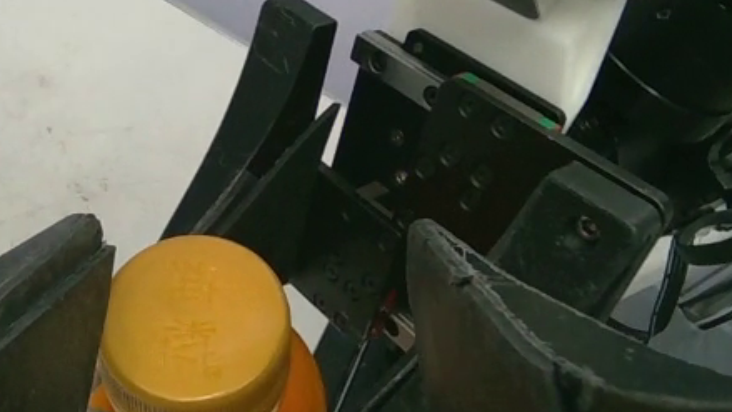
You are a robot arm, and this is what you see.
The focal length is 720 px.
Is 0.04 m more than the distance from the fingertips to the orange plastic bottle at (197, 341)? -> Yes
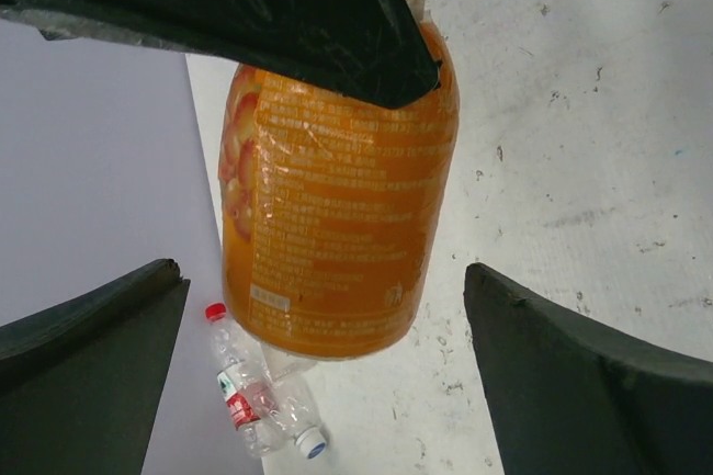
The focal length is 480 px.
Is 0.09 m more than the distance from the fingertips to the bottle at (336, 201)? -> Yes
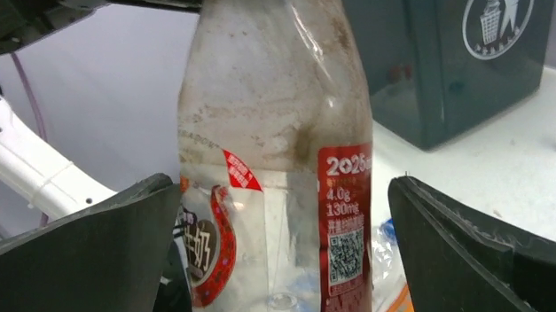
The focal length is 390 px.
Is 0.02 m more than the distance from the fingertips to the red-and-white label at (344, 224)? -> No
